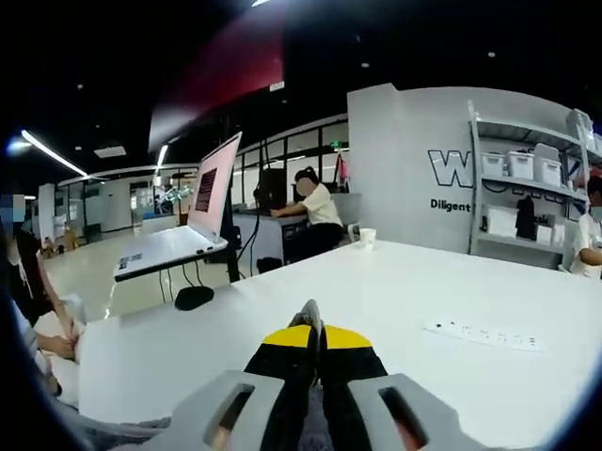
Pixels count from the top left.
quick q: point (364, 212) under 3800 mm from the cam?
Yes.
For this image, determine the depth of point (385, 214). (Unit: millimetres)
2446 mm.
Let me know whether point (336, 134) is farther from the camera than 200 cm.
Yes.
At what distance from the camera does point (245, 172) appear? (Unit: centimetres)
493.0 cm.
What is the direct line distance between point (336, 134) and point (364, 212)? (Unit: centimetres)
185.3 cm.
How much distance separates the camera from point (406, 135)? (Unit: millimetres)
2172 mm.
